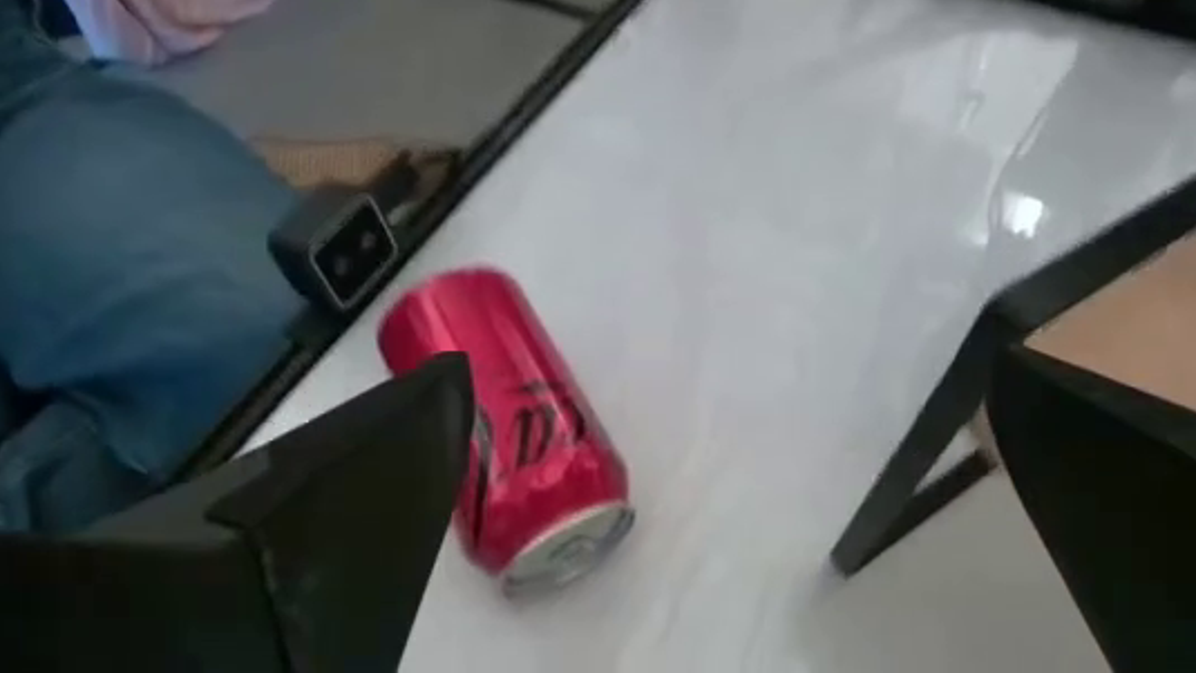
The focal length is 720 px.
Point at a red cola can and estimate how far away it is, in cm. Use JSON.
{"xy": [544, 508], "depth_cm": 24.6}
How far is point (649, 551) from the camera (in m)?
0.30
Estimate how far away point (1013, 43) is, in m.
0.54
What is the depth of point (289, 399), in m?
0.34
